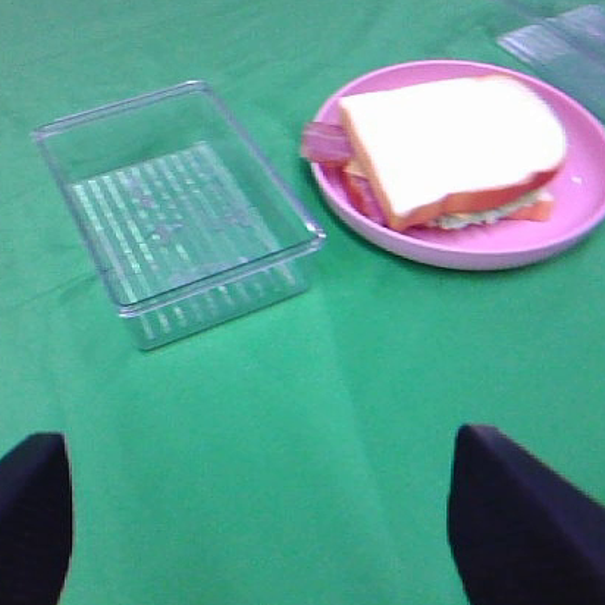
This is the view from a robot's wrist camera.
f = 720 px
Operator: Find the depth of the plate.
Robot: 19.9 inches
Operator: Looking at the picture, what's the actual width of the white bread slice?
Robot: 5.3 inches
